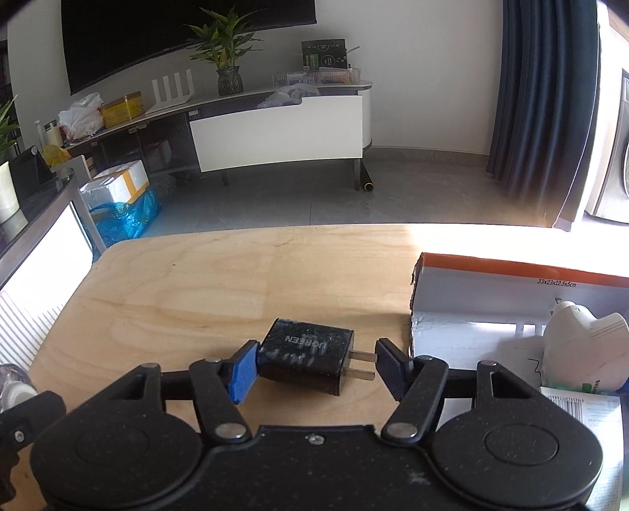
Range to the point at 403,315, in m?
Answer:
It's about 0.191 metres away.
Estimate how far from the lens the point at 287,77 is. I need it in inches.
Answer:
About 36.7 inches from the camera.
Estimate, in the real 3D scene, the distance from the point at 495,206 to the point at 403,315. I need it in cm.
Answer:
They're about 112.6 centimetres apart.
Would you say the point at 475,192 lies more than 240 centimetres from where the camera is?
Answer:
Nope.
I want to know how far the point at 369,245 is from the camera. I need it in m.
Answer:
Somewhere near 0.252 metres.
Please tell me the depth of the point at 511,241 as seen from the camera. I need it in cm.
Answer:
The depth is 24.5 centimetres.
